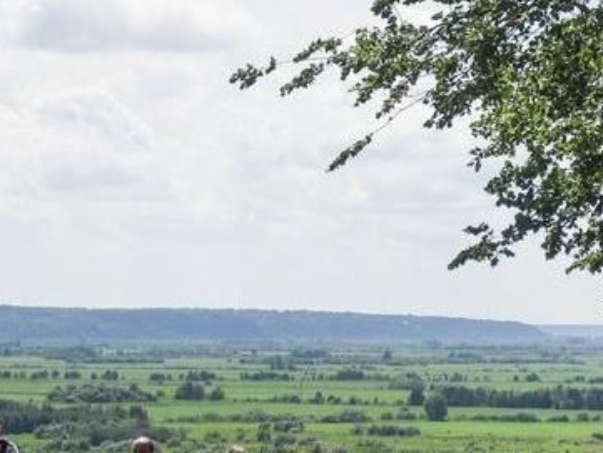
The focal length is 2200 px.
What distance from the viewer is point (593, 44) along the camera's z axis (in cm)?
1592

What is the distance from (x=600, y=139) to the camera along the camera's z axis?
1561cm

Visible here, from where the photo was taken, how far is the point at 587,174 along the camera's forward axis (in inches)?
651

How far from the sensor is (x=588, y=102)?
16.0 m
